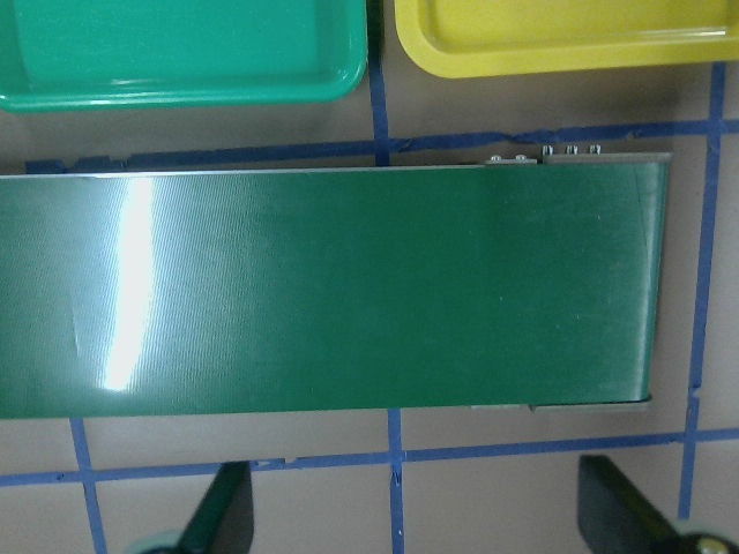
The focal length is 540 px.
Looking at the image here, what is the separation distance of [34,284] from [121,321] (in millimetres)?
55

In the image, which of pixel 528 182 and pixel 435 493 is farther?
pixel 435 493

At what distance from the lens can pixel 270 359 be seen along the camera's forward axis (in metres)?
0.335

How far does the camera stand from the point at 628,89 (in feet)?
1.220

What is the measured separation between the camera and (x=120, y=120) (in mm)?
369

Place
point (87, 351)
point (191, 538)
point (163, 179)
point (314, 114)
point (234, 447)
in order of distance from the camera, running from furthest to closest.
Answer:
point (234, 447) → point (314, 114) → point (87, 351) → point (163, 179) → point (191, 538)

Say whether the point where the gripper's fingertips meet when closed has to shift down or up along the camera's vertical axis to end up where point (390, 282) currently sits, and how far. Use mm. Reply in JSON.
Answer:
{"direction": "up", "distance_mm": 54}

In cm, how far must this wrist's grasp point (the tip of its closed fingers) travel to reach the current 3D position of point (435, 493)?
30.4

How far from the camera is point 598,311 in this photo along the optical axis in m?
0.334

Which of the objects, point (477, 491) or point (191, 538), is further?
point (477, 491)

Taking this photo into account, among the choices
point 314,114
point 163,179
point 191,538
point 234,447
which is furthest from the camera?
point 234,447

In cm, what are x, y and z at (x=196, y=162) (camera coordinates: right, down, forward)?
(-12.2, -8.0, 37.6)

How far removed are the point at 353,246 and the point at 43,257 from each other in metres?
0.185

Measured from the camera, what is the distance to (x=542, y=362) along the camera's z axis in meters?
0.339

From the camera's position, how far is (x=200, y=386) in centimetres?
33.7

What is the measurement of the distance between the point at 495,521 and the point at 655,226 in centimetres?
27.0

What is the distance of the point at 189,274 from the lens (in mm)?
324

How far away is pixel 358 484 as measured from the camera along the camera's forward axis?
43.4cm

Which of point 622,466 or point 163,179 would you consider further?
point 622,466

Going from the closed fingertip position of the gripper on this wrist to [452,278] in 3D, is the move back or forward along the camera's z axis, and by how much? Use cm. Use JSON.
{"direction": "forward", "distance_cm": 16.7}

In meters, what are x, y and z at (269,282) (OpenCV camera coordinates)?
(-0.062, 0.003, 0.326)

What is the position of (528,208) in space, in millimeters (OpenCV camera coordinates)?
(93, -41, 319)

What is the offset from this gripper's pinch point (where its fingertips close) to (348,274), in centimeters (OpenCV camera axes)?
(-2.6, -5.9, 16.5)

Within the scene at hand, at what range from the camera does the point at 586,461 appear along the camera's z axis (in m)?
0.140

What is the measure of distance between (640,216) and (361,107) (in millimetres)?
192

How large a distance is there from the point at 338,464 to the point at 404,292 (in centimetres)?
17.9

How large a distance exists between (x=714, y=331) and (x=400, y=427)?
0.254m
